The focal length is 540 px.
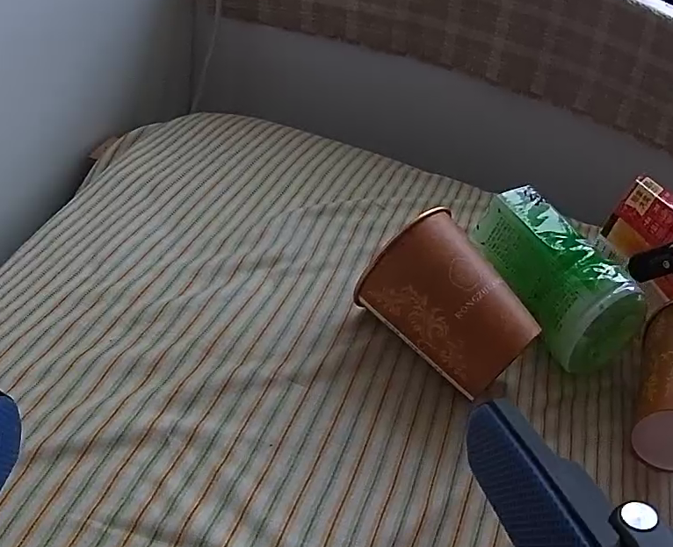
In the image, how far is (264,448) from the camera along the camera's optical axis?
0.754 feet

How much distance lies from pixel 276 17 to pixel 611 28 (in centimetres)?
33.3

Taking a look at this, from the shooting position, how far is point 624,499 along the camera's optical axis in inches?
9.40

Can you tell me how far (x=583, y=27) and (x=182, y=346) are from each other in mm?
442

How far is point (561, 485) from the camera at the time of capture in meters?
0.080

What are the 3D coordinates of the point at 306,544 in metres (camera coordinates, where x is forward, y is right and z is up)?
(0.200, -0.008, -0.110)

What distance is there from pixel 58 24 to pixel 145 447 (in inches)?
12.19

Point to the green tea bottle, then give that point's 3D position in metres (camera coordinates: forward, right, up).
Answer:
[557,273], at (0.290, 0.126, -0.001)

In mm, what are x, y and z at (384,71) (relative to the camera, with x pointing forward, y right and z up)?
(513, 52, 199)

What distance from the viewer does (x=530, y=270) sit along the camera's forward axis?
1.007 feet

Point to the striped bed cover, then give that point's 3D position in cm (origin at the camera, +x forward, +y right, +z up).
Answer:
(200, 356), at (26.0, -6.6, -4.2)

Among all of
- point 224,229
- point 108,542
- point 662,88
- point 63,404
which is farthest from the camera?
point 662,88

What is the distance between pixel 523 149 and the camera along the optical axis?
51.8 centimetres

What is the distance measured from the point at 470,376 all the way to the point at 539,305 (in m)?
0.078

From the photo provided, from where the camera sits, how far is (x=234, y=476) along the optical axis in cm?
21.6

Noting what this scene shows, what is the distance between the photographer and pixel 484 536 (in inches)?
8.50

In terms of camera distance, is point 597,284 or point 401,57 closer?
point 597,284

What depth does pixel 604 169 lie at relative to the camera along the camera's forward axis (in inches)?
19.75

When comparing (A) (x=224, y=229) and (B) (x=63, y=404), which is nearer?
(B) (x=63, y=404)
